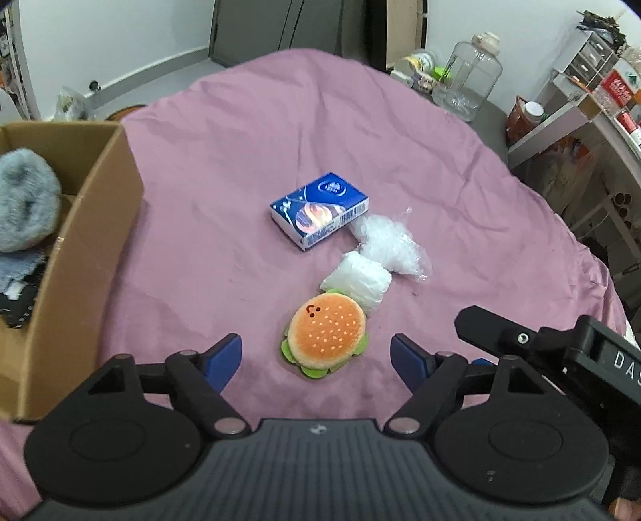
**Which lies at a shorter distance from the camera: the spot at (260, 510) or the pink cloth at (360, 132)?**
The spot at (260, 510).

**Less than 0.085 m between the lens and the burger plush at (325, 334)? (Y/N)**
N.

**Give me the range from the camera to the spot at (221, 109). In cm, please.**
About 31.2 cm.

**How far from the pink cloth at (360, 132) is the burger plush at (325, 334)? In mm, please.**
About 266 mm.

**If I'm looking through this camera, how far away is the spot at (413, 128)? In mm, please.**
About 385 mm.

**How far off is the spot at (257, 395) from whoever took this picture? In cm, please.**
About 18.7 cm.

